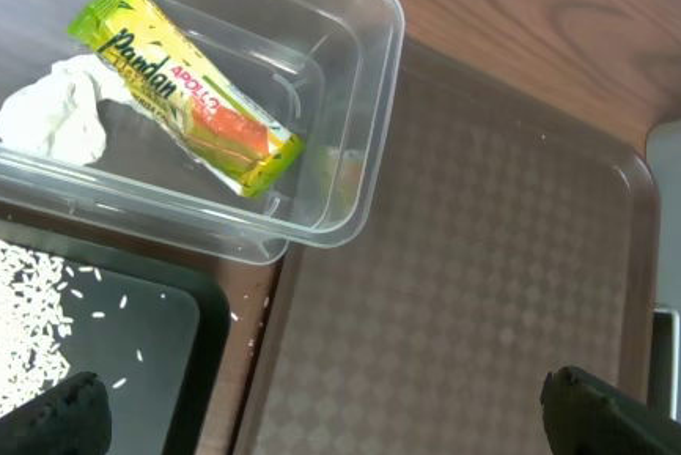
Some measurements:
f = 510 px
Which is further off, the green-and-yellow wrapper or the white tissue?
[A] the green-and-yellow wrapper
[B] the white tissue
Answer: A
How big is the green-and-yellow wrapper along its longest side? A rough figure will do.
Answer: 5 in
